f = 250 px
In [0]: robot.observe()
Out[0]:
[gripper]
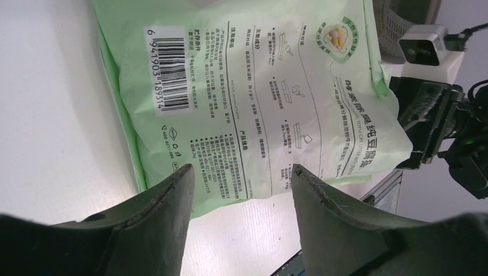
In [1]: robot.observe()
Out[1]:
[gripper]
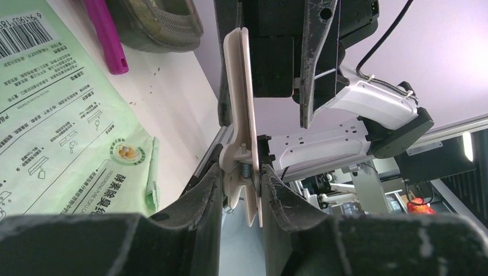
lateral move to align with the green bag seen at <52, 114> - left: 203 millimeters
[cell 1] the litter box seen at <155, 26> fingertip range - 358 millimeters
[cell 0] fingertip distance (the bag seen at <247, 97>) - 105 millimeters
